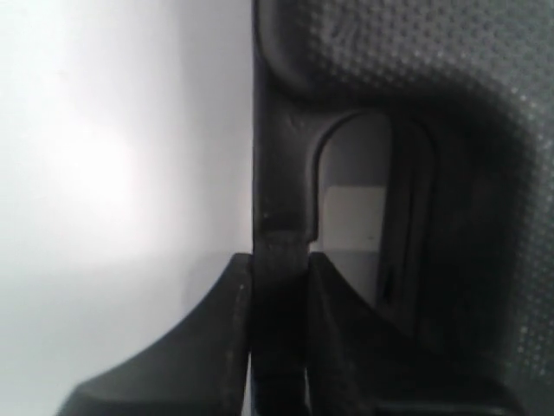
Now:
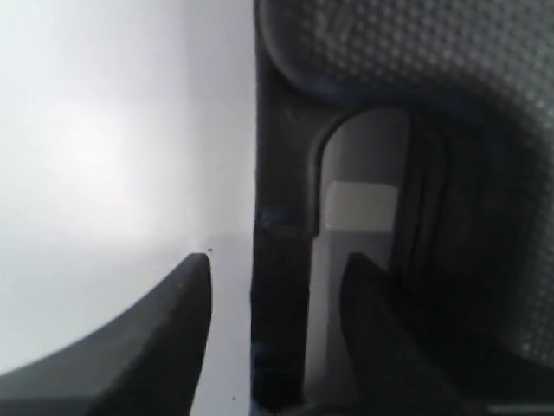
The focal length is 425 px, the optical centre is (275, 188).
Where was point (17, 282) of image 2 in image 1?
out of view
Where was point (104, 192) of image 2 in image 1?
out of view
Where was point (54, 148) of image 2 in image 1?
out of view
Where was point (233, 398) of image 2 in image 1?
out of view
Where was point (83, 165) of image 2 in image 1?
out of view
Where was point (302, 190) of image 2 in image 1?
moved
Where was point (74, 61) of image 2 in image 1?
out of view
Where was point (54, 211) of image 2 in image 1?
out of view
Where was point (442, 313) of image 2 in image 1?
on the gripper
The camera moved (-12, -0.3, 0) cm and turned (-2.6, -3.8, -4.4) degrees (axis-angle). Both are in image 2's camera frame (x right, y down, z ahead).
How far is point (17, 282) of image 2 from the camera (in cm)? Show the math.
In image 1: out of view, so can't triangulate
Depth ≈ 14.7 cm
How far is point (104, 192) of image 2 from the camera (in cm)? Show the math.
In image 1: out of view, so can't triangulate
Depth ≈ 13.5 cm
